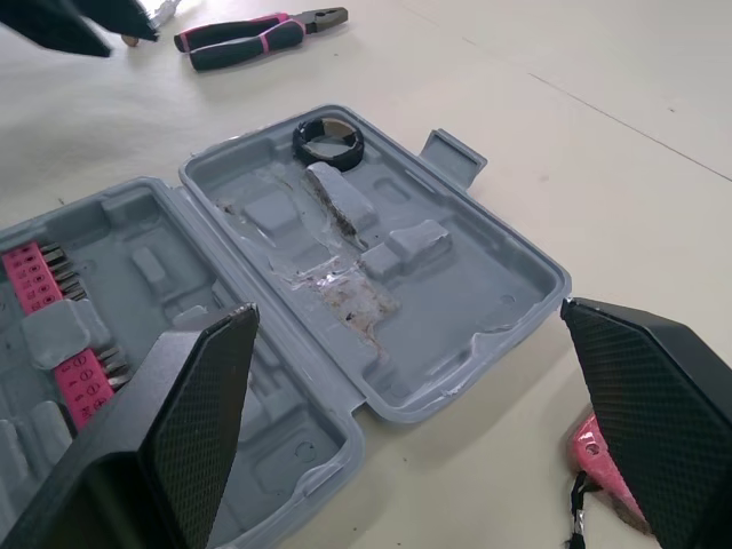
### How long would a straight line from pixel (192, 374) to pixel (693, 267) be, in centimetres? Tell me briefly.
28.8 cm or so.

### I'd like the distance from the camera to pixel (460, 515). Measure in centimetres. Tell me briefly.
The depth is 17.1 cm.

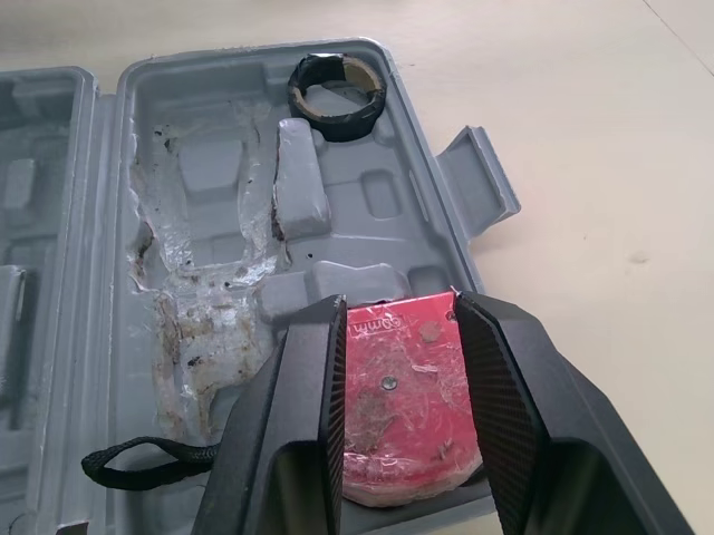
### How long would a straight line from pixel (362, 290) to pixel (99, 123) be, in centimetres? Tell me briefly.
13.0 cm or so.

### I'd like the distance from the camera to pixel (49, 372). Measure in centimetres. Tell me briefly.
The depth is 12.7 cm.

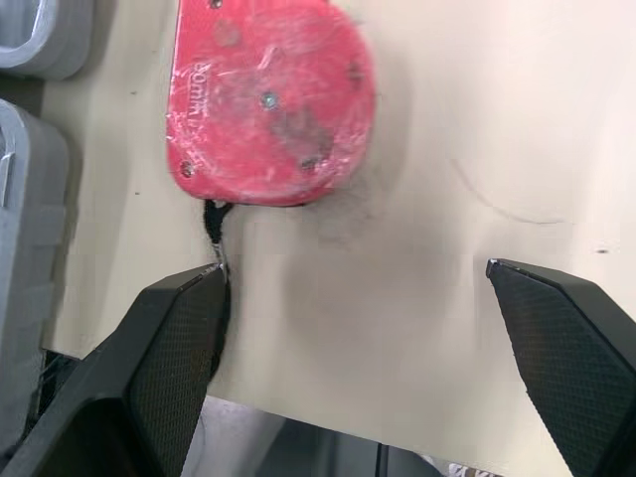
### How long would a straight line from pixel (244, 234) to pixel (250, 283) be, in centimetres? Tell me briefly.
1.5 cm or so.

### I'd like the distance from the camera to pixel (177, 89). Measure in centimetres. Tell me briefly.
The depth is 10.4 cm.

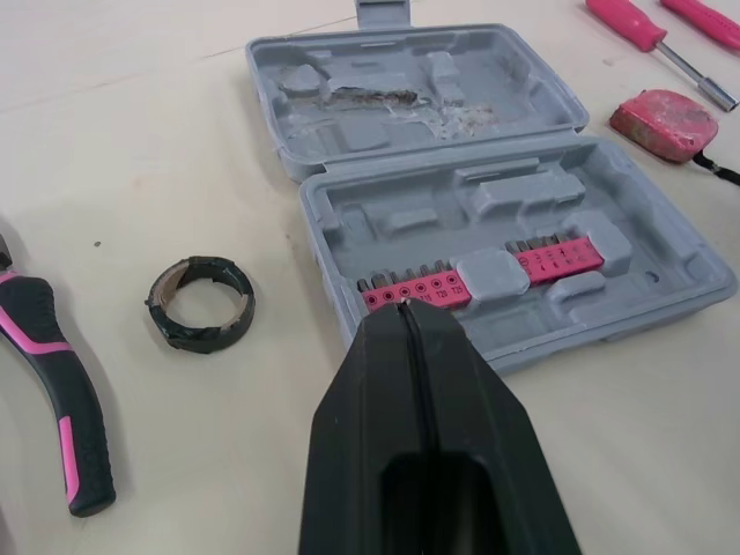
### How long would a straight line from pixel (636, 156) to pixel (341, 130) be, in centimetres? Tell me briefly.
20.3 cm or so.

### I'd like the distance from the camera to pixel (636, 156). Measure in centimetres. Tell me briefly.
The depth is 30.8 cm.

